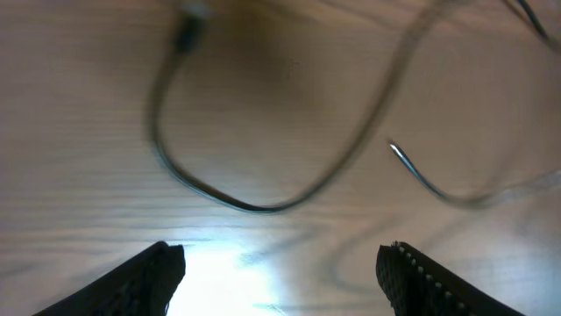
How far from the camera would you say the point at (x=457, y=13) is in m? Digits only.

0.28

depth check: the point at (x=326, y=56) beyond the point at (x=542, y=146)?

no

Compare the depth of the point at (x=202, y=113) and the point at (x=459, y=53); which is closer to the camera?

point at (x=202, y=113)

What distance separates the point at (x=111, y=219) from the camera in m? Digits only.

0.21

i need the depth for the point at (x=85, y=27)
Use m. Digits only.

0.20

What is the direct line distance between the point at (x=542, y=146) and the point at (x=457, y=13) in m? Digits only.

0.18

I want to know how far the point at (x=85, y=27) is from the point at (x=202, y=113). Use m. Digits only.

0.10

